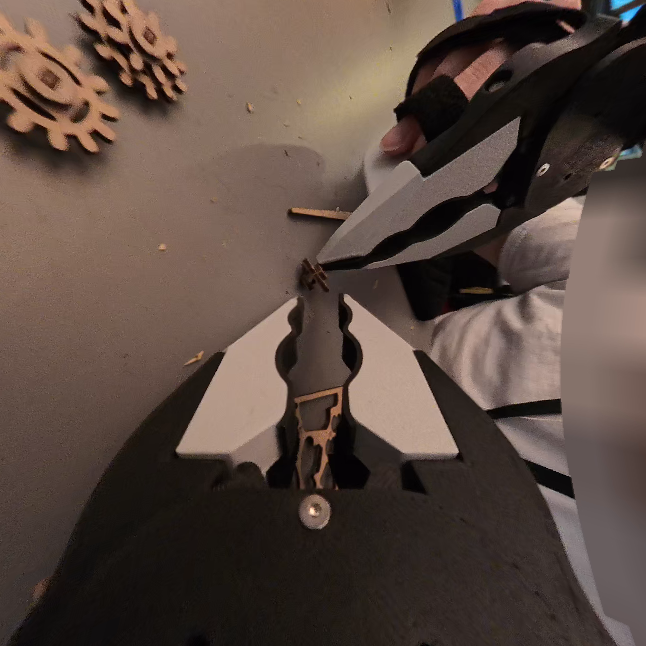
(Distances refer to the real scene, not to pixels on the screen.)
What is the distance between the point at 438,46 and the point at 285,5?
8.5 cm

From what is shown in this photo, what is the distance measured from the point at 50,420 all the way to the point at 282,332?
7.2 cm

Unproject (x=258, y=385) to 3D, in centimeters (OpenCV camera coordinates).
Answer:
(-1.9, 1.9, 8.2)

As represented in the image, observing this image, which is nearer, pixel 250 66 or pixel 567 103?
pixel 567 103

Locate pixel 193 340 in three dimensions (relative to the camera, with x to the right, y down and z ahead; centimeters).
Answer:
(-5.2, 0.7, 10.9)

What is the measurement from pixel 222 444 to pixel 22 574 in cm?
7.0

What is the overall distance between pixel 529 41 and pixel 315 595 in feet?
0.671

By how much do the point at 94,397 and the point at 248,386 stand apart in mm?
50

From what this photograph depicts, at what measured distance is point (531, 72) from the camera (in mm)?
94

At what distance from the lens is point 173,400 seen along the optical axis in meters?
0.078

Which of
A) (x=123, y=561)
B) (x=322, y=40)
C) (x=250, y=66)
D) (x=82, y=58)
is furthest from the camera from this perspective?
(x=322, y=40)

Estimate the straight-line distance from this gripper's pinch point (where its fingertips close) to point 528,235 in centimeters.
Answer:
33.3

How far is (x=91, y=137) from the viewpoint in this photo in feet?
0.275

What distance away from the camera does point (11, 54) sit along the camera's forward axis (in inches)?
2.61

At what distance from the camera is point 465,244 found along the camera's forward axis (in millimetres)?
164

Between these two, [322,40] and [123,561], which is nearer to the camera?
[123,561]

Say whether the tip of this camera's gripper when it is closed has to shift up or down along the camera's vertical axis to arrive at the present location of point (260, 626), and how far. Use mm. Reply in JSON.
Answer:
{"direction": "down", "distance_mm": 57}

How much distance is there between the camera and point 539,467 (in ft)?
0.835

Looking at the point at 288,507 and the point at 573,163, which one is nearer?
the point at 288,507

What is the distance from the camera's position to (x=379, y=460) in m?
0.068

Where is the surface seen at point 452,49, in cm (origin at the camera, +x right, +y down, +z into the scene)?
(6.8, -14.3, 14.2)

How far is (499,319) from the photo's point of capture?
0.334 meters

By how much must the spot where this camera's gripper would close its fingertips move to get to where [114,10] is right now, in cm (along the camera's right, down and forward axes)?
(-6.1, -7.7, -7.3)

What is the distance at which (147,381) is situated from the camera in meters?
0.097

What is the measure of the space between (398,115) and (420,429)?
14.7 cm

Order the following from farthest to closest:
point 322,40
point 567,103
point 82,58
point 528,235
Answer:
point 528,235 → point 322,40 → point 567,103 → point 82,58

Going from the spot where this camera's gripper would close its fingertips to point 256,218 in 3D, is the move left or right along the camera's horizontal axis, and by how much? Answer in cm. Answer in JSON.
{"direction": "left", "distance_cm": 3.2}
